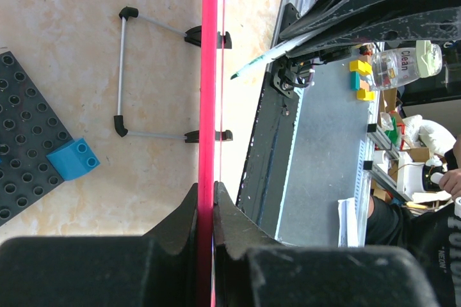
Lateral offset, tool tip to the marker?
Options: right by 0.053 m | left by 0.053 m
right by 0.053 m
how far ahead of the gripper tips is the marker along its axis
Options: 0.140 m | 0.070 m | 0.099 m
0.140 m
